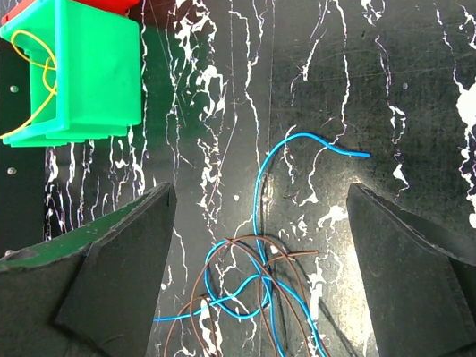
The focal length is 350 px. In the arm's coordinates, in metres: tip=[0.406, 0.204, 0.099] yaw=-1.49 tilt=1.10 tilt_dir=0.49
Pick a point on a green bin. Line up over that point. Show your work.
Green bin: at (93, 43)
Spot straight below the gripper: (345, 186)
Error right in the picture ~ -0.201 m
Error up in the picture ~ 0.121 m
Picture right, in the arm's axes = (cos(yaw), sin(yaw)) = (cos(-1.49), sin(-1.49)) = (0.081, -0.997)
Picture up, in the arm's axes = (-sin(yaw), cos(yaw)) = (0.997, 0.081)
Move = error right * picture right + error up * picture up = -0.201 * (0.081, -0.997) + 0.121 * (0.997, 0.081) = (0.104, 0.210) m
Target = tip + move = (0.406, 0.204) + (0.104, 0.210) = (0.510, 0.414) m
Distance to move = sqrt(0.104**2 + 0.210**2) = 0.234 m
Lined up already (within 0.02 m)? 0.234 >= 0.02, so no
